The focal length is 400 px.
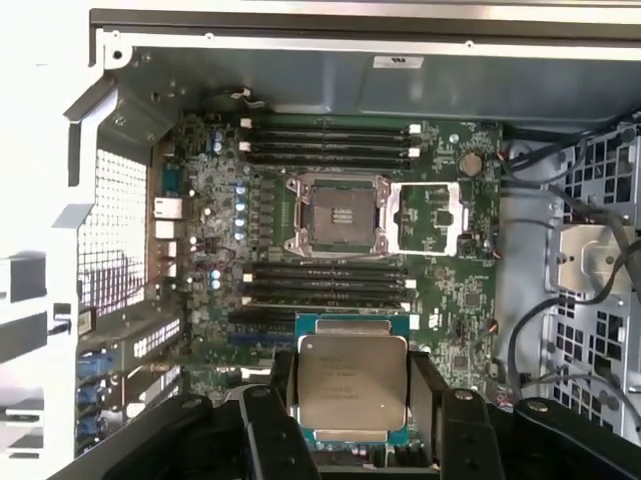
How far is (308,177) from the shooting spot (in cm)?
36.0

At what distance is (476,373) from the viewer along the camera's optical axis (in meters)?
0.366

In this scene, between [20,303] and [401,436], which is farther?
[20,303]

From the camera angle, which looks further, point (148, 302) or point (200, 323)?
point (200, 323)

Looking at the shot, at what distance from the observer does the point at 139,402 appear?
283mm

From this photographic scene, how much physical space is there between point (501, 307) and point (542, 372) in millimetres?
76

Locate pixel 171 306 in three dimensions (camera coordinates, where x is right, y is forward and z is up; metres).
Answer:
(-0.133, 0.351, -0.055)

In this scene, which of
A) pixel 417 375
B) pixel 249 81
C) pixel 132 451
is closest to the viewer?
pixel 132 451

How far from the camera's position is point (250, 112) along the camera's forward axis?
1.153 ft

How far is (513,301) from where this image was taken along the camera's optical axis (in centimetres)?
37.7

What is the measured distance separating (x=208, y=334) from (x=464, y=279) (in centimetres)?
24.2

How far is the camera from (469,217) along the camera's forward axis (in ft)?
1.187

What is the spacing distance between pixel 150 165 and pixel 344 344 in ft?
0.828

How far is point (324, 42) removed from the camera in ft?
0.691

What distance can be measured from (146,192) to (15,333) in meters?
0.168

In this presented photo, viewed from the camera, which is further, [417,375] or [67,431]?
[67,431]

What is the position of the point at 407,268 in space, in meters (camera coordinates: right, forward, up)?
(0.078, 0.362, -0.022)

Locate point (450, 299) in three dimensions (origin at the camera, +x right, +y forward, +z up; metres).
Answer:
(0.119, 0.365, -0.051)

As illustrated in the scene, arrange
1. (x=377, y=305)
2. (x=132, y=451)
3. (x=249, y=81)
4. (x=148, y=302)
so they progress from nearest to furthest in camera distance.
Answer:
(x=132, y=451)
(x=249, y=81)
(x=148, y=302)
(x=377, y=305)

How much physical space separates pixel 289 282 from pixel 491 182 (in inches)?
8.09

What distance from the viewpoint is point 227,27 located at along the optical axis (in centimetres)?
21.0

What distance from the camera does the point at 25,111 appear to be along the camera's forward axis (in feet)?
1.256

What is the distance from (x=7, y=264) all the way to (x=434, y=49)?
38.3cm
